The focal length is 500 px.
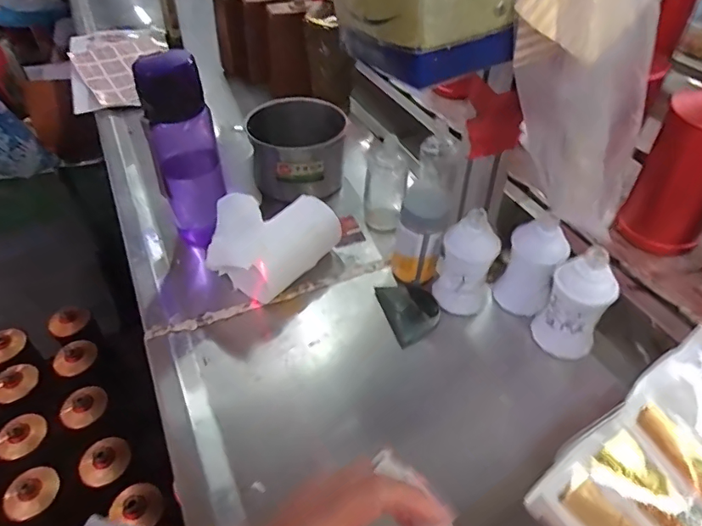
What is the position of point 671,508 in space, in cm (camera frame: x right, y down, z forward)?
(22.6, 17.4, 36.2)

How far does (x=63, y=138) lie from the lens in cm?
119.2

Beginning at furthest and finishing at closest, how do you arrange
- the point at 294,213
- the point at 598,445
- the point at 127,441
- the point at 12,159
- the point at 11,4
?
the point at 11,4 → the point at 12,159 → the point at 127,441 → the point at 294,213 → the point at 598,445

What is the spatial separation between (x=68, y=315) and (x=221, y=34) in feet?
2.236

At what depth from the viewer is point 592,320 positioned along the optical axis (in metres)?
0.487

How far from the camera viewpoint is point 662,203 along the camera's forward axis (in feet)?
1.825

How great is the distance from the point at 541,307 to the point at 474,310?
0.071 metres

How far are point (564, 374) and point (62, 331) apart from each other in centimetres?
99.9

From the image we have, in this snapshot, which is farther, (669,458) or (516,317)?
(516,317)

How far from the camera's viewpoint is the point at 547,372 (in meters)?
0.561

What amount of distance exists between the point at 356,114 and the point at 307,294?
461 mm

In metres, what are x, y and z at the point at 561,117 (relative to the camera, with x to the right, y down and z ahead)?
(0.170, -0.118, 0.410)

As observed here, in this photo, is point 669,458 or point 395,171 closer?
point 669,458

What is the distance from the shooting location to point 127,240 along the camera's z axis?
0.626m

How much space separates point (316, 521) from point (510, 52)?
351 mm

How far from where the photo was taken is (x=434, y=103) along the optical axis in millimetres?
879

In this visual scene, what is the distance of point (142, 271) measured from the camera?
0.605 m

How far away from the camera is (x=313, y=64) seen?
33.40 inches

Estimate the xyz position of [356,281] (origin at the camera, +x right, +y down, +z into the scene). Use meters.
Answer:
(0.007, 0.022, 0.600)

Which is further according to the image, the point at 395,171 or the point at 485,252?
the point at 395,171

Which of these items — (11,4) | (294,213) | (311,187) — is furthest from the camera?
(11,4)

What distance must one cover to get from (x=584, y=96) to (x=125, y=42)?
0.973 meters

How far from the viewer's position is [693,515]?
1.184ft
